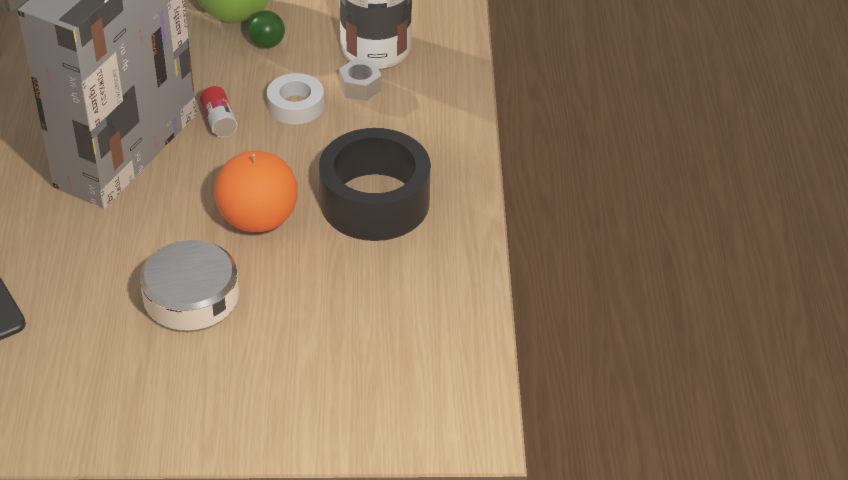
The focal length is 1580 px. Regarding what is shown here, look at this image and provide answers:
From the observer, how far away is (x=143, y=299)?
54.84 inches

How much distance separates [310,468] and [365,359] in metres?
0.124

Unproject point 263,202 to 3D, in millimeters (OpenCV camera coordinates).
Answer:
(-145, -34, 1428)

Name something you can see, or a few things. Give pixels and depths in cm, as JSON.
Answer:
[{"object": "nut", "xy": [360, 79], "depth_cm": 163.2}]

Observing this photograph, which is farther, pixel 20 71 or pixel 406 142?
pixel 20 71

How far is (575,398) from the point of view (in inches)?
86.33

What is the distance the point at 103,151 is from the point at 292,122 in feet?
0.688

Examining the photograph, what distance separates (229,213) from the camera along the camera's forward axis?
143.9 cm

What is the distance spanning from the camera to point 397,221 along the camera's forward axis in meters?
1.459

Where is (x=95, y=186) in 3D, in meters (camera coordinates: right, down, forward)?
(-0.306, -0.050, 1.475)

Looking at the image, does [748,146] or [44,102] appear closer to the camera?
[44,102]

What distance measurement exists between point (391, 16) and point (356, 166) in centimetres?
17.5

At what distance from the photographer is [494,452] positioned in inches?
51.27

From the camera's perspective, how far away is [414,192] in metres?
1.447

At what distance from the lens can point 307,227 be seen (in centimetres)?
148.1

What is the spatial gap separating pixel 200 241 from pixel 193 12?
384mm

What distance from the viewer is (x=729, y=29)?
2780mm

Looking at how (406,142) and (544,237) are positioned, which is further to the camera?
(544,237)
